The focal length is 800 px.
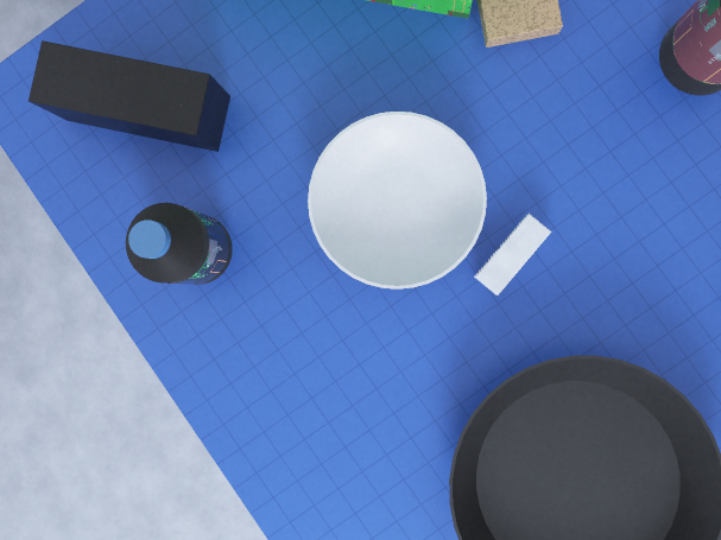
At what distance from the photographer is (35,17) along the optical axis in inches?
67.68

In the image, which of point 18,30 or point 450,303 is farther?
point 18,30

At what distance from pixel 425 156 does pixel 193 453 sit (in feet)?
3.64

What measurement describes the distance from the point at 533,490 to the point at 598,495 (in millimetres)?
59

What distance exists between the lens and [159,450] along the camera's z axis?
1.67 metres

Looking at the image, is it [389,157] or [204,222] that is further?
[389,157]

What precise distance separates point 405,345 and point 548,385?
137 mm

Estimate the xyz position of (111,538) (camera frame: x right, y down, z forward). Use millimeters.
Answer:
(-519, 558, 1673)

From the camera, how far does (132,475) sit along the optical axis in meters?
1.67

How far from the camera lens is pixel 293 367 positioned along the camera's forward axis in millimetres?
770

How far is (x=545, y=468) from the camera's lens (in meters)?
0.75

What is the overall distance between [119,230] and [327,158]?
21.9 centimetres

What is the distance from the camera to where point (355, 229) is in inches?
30.10

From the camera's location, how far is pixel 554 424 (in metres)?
0.75

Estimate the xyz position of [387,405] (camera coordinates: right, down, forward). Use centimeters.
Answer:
(2.6, 12.8, 76.2)

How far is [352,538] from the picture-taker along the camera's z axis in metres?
0.76

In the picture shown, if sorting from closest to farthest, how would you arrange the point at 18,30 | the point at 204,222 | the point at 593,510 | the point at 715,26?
the point at 715,26, the point at 204,222, the point at 593,510, the point at 18,30
